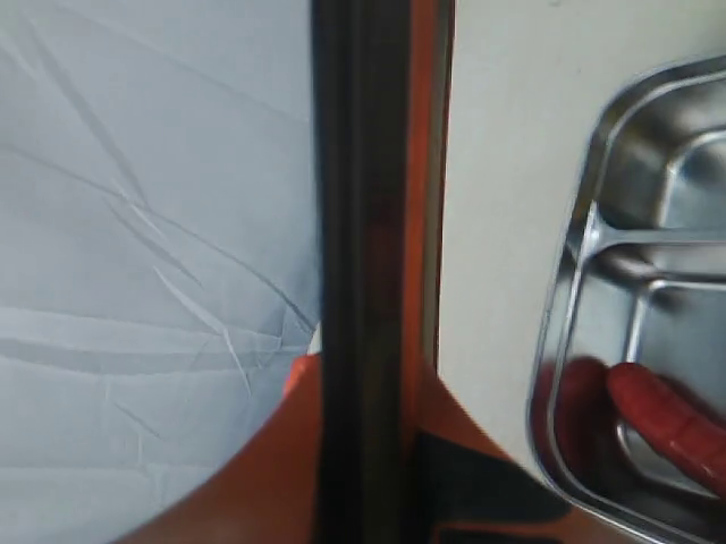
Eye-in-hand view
the spot at pixel (622,477) camera distance - 0.267m
the spot at pixel (157,278) camera distance - 0.563m
the spot at pixel (104,380) camera distance - 0.555m
the spot at pixel (553,525) camera distance - 0.061m
the spot at pixel (301,527) camera distance - 0.062m
the spot at pixel (500,261) camera distance - 0.408m
lens-to-spot at pixel (596,254) distance - 0.293m
range the spot at pixel (157,278) to the spot at pixel (104,380) - 0.111m
